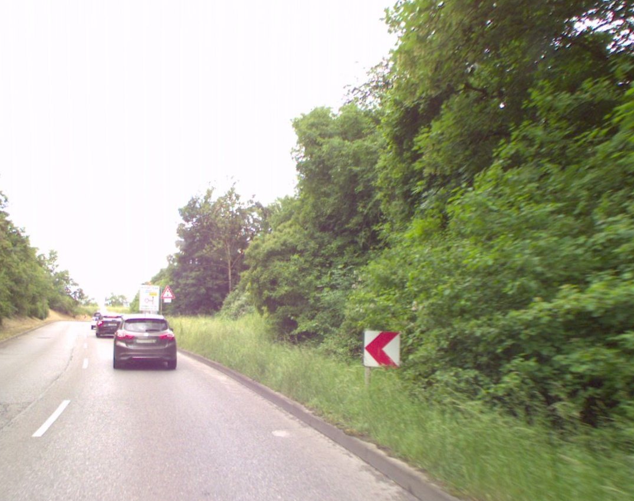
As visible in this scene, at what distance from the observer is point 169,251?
6642 cm

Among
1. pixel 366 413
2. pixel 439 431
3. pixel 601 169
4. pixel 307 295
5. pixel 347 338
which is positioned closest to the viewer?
pixel 439 431

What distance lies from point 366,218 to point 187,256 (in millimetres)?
37619

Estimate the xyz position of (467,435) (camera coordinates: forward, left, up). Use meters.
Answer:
(4.84, -1.16, -1.48)

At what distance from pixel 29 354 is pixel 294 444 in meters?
15.7

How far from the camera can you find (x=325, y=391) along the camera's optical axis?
28.5 feet

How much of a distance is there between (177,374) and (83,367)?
3084 millimetres

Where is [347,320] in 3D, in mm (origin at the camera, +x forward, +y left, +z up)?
(14290, -607, -1707)

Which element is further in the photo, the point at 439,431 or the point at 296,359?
the point at 296,359

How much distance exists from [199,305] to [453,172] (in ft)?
159

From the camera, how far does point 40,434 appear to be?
6.52m

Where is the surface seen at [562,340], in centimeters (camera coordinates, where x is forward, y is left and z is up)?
(610, -226, -88)

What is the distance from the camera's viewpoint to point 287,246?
18.7 metres

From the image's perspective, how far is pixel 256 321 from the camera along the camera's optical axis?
23623mm

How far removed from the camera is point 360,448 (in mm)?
6164

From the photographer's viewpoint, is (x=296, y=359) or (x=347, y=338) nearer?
(x=296, y=359)

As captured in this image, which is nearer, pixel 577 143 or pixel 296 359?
pixel 577 143

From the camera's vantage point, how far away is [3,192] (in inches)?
830

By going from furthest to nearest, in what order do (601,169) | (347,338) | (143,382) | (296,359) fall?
(347,338) > (143,382) > (296,359) > (601,169)

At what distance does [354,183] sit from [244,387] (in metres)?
8.60

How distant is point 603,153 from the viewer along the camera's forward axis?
20.3 ft

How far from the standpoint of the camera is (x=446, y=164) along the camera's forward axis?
34.0 feet

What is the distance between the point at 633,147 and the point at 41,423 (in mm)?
7141
